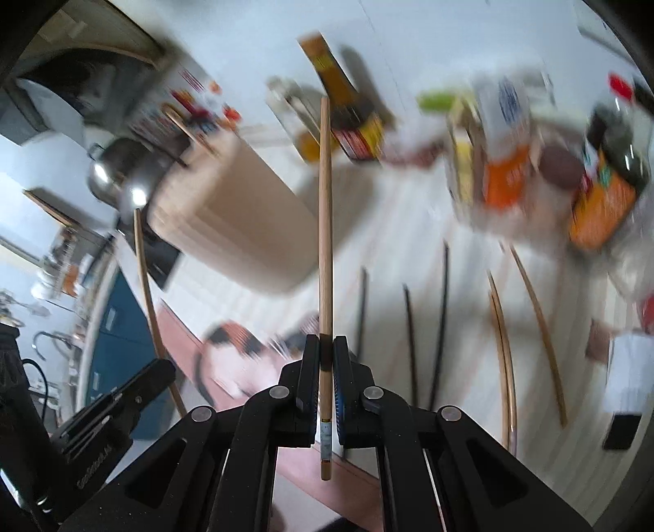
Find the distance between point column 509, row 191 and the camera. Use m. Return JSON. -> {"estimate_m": 0.228}
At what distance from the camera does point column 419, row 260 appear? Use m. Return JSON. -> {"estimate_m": 0.309}
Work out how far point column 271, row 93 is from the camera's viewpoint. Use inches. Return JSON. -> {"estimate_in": 12.8}
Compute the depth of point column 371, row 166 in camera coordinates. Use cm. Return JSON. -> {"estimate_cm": 39.7}
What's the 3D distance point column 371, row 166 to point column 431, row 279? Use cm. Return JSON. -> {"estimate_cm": 22.3}
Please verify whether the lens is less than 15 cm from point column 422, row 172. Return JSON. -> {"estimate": false}
